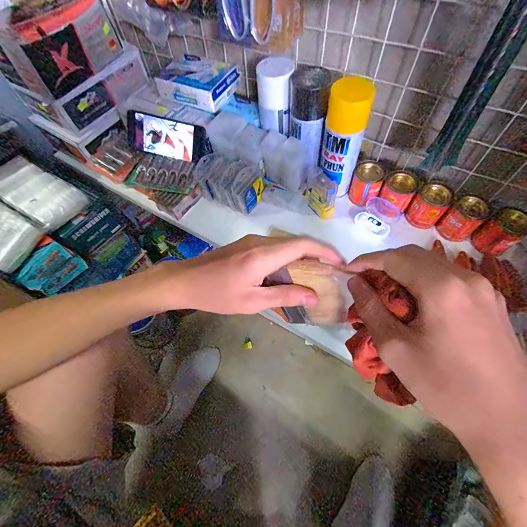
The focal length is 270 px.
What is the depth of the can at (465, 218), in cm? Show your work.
Endpoints: (481, 198), (445, 239)
Physical size ≈ 9.5 cm
Size in the image = √((481 − 445)² + (239 − 198)²) = 55 px
Depth = focal length × physical size / size in the image = 270 × 9.5 / 55 = 46.6 cm
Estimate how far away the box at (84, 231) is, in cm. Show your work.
Endpoints: (68, 248), (115, 210)
Physical size ≈ 12.6 cm
Size in the image = √((115 − 68)² + (248 − 210)²) = 60 px
Depth = focal length × physical size / size in the image = 270 × 12.6 / 60 = 56.7 cm
